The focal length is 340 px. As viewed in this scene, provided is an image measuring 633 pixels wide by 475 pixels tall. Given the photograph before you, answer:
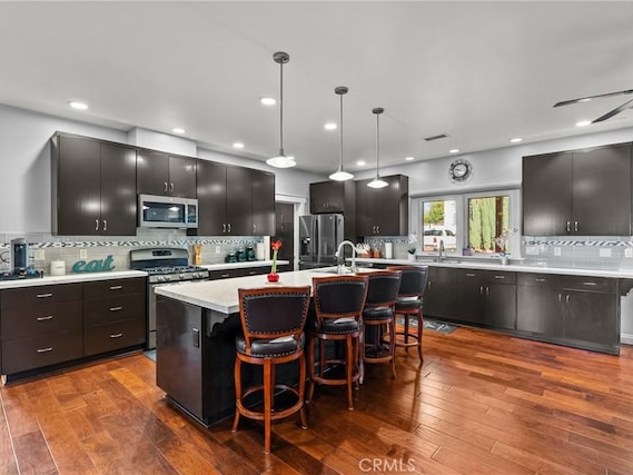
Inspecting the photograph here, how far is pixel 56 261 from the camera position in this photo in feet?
12.2

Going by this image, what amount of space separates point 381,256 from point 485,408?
408 cm

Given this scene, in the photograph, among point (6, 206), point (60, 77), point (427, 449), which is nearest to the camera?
point (427, 449)

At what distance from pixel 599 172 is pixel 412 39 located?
3.57m

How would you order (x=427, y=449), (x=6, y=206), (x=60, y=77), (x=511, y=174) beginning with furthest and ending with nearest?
(x=511, y=174) → (x=6, y=206) → (x=60, y=77) → (x=427, y=449)

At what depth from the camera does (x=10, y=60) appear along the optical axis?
8.66ft

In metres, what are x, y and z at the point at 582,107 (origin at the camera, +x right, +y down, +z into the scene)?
(2.79, -1.36, 3.61)

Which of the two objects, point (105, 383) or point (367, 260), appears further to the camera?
point (367, 260)

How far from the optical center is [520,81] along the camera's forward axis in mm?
3013

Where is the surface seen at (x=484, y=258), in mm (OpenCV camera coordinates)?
(2679, 338, 5494)

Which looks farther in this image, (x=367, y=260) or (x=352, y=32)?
(x=367, y=260)

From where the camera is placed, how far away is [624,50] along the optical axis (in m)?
2.51

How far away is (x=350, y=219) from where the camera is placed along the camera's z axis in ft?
22.0

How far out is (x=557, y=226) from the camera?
4645mm

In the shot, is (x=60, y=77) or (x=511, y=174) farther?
(x=511, y=174)

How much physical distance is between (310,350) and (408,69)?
2.42 m

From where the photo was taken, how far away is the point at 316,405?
9.02 feet

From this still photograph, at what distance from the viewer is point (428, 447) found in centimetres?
221

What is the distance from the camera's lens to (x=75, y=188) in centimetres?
372

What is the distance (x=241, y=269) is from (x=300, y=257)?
6.11 ft

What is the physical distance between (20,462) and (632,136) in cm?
669

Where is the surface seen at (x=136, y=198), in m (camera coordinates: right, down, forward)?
(-2.21, -0.48, 4.20)

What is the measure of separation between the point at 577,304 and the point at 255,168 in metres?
5.04
